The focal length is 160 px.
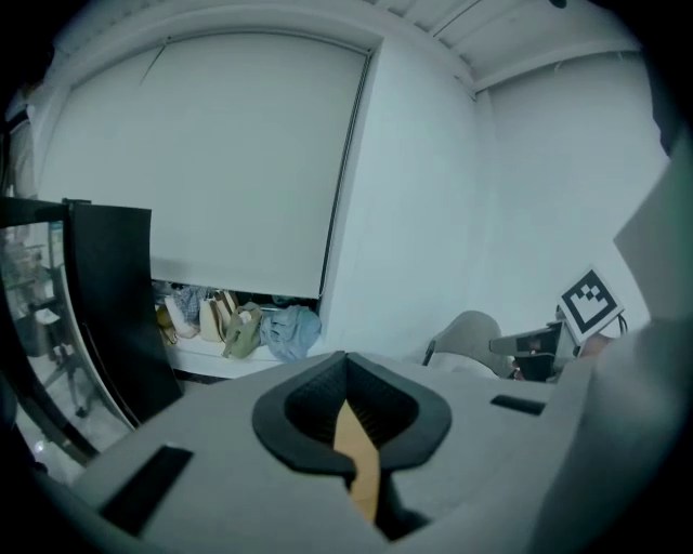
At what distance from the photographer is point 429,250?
97.6 centimetres

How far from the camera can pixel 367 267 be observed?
2.893 feet

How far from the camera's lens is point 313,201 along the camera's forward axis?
903mm

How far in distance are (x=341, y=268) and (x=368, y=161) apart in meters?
0.572

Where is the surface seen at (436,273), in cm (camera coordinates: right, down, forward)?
(62.3, 0.0, 104.0)

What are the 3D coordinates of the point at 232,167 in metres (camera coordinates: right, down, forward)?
(-0.637, -0.596, 0.713)

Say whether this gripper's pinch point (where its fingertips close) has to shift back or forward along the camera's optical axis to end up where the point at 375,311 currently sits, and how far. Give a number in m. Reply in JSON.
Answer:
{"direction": "forward", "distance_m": 0.855}

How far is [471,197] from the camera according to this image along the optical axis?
97.4 centimetres

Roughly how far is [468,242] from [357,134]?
3.478 feet

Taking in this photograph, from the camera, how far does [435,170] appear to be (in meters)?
0.852

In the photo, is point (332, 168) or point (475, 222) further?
point (475, 222)

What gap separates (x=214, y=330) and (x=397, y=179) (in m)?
1.287

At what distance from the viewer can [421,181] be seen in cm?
84.6

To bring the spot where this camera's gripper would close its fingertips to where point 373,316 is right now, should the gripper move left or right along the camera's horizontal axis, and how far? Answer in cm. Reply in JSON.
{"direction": "right", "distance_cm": 15.6}

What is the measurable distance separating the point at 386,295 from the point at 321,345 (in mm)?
491

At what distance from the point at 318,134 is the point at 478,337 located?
152.1 centimetres

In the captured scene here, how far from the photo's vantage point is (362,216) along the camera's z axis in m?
0.800

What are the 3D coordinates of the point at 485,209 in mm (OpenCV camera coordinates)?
(1099, -505, 1012)

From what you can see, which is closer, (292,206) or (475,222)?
(292,206)

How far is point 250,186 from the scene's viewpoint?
77.6 cm

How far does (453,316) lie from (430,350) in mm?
756

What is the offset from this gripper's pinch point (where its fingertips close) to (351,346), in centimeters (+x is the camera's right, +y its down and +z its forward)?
(2.5, 41.0, 86.7)

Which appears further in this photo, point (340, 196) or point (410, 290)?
point (410, 290)

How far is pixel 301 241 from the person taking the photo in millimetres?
939

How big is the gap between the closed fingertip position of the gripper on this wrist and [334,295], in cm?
75.0
